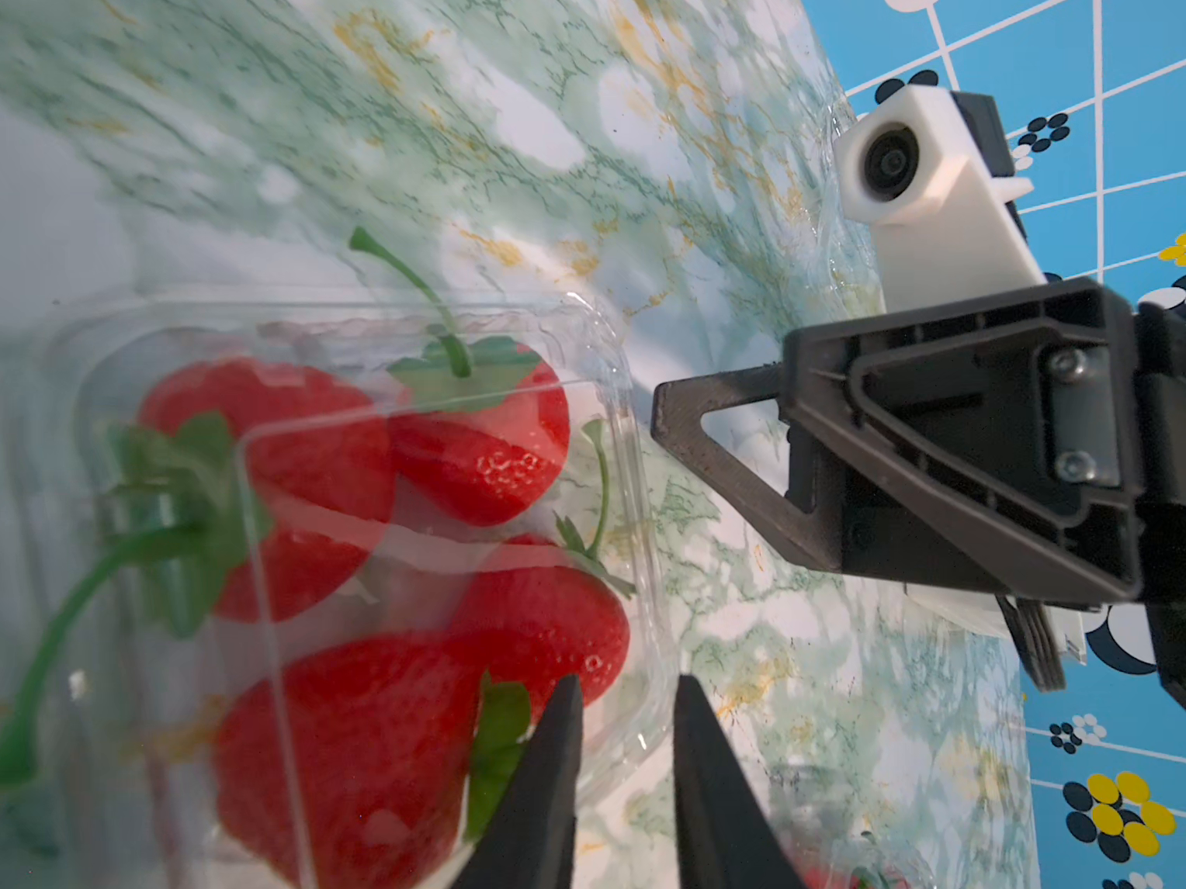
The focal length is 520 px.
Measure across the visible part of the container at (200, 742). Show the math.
True span ≈ 14.2 cm
Opposite edges: (73, 622), (652, 553)
Apparent span = √((652 − 73)² + (622 − 553)²) = 583 px
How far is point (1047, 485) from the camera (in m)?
0.112
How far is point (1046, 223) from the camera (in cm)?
55.7
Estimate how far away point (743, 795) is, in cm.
6.8
